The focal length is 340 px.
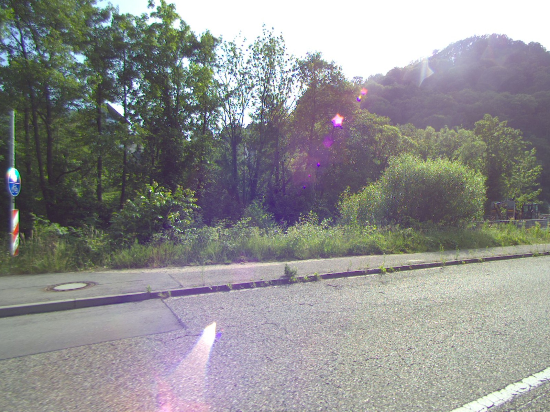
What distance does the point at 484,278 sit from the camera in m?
7.05

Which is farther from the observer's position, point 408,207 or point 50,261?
point 408,207

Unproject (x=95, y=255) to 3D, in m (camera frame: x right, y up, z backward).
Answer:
(-4.18, -1.13, -8.07)

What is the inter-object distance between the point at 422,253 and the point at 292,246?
3945mm

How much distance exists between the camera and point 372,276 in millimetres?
7119

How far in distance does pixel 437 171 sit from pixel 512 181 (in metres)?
35.0

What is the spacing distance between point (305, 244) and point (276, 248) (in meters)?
1.09

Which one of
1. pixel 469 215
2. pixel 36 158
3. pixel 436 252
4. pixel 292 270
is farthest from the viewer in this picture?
pixel 36 158

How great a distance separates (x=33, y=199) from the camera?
16.1 m

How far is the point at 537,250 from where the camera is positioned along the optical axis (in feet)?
36.8

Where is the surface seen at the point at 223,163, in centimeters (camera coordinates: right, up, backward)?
(-369, 297, -2461)

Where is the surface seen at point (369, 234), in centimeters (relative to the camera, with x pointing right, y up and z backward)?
(319, -92, -1126)

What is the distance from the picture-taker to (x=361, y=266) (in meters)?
7.64

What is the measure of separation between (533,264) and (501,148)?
42.6 meters

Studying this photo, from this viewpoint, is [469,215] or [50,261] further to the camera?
[469,215]

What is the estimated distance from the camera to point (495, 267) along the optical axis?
8.41 m

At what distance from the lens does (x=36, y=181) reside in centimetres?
1573

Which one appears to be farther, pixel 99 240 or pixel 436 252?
pixel 436 252

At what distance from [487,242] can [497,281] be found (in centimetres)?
669

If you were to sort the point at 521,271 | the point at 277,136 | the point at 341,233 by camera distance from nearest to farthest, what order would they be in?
the point at 521,271, the point at 341,233, the point at 277,136

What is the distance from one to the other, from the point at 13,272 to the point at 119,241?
2.56m

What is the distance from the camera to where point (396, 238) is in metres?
11.1

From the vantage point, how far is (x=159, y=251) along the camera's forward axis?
26.9ft
